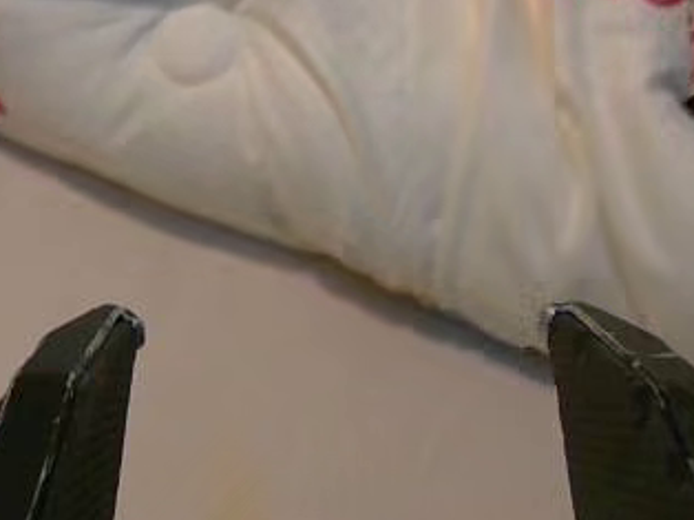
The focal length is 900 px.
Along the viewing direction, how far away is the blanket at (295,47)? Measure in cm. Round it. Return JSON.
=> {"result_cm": 35}
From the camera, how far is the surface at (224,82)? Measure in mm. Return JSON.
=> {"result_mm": 357}
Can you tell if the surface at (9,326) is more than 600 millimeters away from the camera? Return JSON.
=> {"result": false}
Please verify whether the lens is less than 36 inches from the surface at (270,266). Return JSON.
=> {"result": true}
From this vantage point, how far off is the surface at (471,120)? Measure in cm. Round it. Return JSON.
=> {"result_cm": 32}
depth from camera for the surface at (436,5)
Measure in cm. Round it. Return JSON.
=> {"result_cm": 34}
